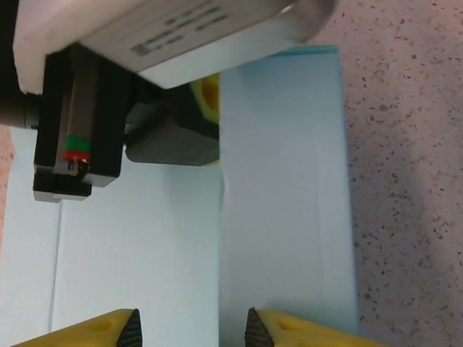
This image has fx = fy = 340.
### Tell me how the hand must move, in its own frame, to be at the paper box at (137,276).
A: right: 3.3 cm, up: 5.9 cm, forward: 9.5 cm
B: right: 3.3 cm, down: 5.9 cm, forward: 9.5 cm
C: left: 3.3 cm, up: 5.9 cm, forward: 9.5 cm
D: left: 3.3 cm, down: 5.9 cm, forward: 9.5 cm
D

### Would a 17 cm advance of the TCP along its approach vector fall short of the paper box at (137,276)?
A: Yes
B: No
B

